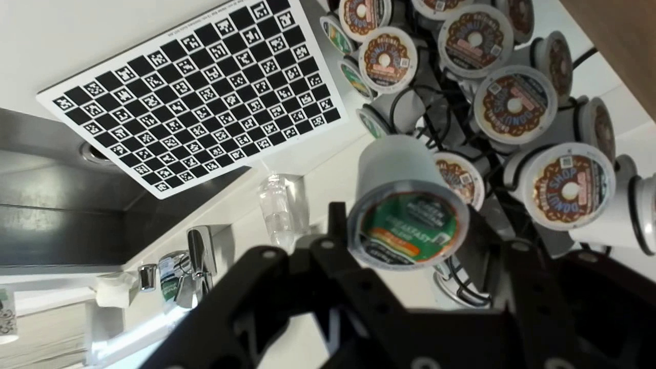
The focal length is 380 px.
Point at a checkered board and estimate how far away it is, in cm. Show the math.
Position in the image: (199, 103)
Opposite edges: (95, 144), (317, 48)
Size in the image = √((317 − 95)² + (144 − 48)²) = 242 px
True size ≈ 28.8 cm
Depth = focal length × true size / size in the image = 380 × 28.8 / 242 = 45.2 cm
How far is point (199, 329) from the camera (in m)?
0.086
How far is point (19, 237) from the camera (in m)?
0.830
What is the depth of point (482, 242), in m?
0.134
